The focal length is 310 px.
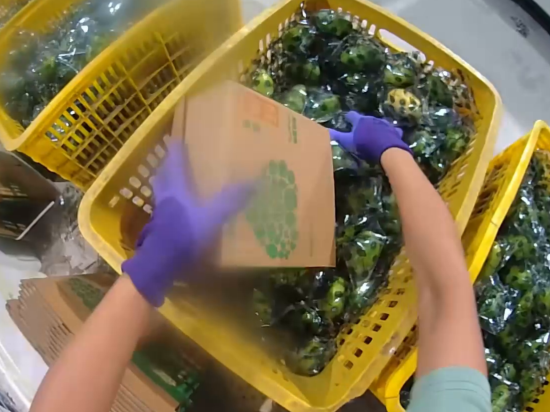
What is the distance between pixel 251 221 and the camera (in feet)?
0.998

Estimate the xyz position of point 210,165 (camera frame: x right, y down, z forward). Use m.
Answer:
(-0.062, -0.041, 0.296)

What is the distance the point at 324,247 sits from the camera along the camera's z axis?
15.01 inches

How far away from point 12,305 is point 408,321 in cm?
59.1

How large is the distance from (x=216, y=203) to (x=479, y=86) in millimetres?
504

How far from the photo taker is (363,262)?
1.422 feet

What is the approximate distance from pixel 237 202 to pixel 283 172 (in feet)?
0.285

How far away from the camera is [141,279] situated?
0.223 m

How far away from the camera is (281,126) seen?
0.358m

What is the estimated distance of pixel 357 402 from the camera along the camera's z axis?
569 mm

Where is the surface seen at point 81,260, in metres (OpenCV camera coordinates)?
(-0.442, 0.121, 0.597)

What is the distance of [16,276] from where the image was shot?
484 millimetres

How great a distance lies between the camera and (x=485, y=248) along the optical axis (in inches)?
13.70

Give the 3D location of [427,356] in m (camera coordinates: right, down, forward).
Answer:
(0.132, 0.122, 0.211)

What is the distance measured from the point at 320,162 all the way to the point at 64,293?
46.4 cm

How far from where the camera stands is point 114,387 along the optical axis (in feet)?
0.662
